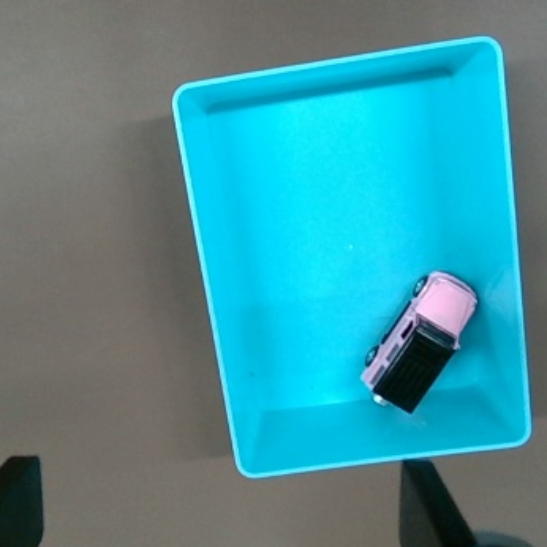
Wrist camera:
To center the bin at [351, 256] on the gripper's axis, what sideways and vertical motion is required? Give it in cm. A rough figure will do. Count left and up as positive. (-9, +1)
Teleop check — nudging the hand 20 cm forward, would it still be short of the bin? (yes/no) Yes.
